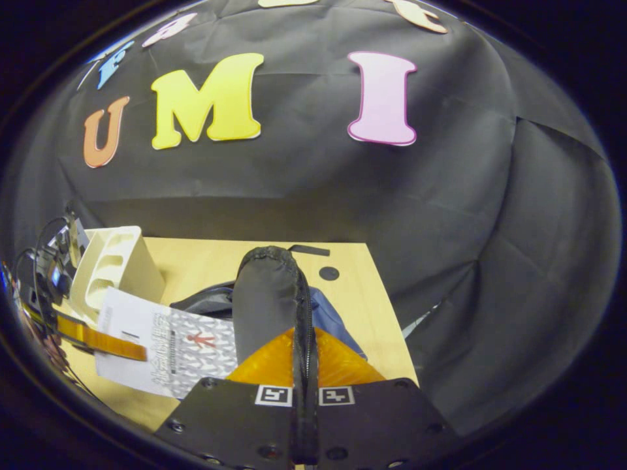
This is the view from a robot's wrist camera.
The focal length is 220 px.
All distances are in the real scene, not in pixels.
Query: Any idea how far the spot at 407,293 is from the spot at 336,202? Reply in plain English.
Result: Roughly 48.2 centimeters.
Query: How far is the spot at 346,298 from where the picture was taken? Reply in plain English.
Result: That's 50.0 centimeters.
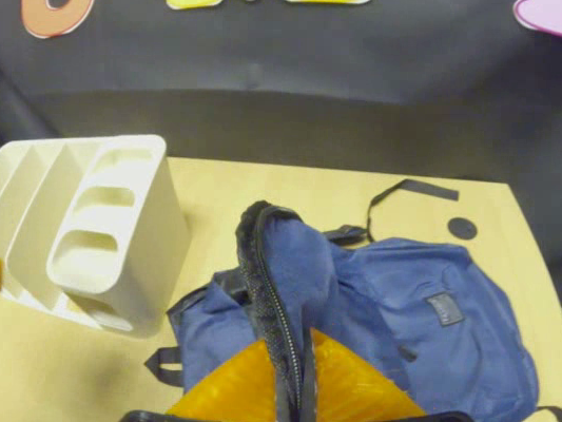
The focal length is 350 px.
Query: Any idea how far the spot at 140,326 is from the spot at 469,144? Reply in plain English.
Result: Roughly 62.9 centimeters.
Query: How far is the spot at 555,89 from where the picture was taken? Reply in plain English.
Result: That's 40.3 centimeters.
